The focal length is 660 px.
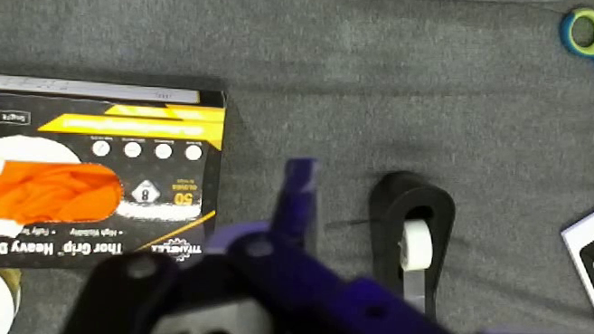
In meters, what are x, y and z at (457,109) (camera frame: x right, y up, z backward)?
(0.145, 0.052, -0.587)

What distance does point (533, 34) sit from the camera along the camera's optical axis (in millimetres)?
573

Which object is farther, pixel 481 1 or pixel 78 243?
pixel 481 1

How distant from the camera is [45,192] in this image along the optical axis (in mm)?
497

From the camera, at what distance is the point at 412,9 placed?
0.551 m

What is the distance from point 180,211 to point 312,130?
13.2 centimetres

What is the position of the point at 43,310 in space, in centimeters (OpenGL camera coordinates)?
(-20.7, -11.7, -59.4)

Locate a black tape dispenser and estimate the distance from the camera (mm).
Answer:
(415, 233), 564 mm

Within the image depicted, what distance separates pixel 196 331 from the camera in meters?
0.115

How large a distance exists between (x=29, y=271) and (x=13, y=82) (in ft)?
0.550

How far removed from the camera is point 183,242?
0.530 meters

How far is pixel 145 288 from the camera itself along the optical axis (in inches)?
4.23

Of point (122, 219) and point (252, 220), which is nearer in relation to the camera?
point (122, 219)

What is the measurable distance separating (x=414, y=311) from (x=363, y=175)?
0.506m

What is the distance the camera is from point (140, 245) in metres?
0.526

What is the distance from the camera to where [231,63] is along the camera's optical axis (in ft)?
1.799

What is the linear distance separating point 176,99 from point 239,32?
78 millimetres

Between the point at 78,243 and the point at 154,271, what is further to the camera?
the point at 78,243
